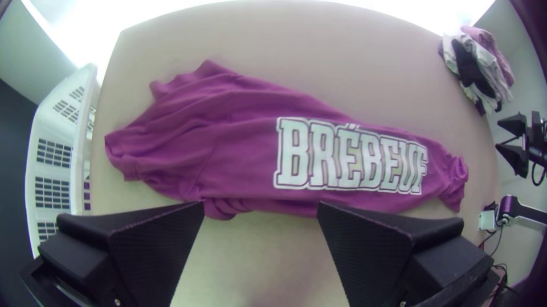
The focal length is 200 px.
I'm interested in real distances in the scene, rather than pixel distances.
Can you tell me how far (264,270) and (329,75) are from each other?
33.3cm

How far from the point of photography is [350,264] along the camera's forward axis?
73 millimetres

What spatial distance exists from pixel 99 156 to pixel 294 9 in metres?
0.512

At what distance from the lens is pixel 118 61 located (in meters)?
0.318

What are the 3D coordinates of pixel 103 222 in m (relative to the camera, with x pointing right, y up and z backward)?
(-0.051, -0.021, -0.046)

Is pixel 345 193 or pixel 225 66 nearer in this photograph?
pixel 345 193

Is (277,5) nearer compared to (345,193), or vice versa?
(345,193)

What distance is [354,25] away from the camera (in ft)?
1.168

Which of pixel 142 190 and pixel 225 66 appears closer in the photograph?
pixel 142 190

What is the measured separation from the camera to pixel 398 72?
0.329 meters

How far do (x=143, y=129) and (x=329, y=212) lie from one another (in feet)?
0.951

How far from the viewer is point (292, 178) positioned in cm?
23.3

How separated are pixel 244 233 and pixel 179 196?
0.102m

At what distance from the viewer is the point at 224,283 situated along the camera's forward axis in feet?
0.771

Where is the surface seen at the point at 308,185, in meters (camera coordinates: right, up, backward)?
(0.059, -0.035, -0.233)

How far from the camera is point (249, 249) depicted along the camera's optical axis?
0.248m

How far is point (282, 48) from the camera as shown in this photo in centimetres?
32.4

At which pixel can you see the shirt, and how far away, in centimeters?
(240,136), 24.4 centimeters
